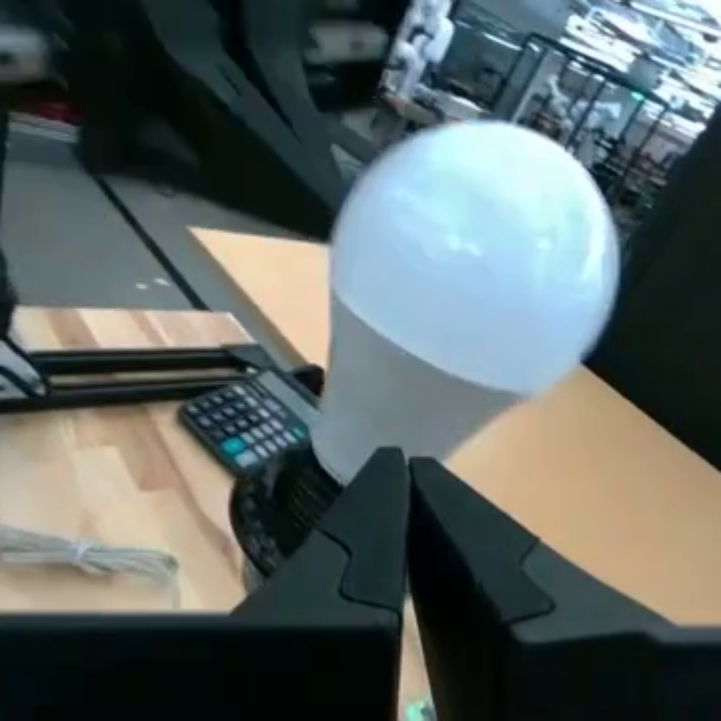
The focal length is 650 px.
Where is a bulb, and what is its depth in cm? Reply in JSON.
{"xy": [475, 233], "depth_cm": 11.8}
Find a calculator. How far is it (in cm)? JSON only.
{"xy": [253, 417], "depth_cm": 71.7}
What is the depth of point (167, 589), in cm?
52.1
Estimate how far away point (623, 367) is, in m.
1.36
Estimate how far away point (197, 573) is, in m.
0.55
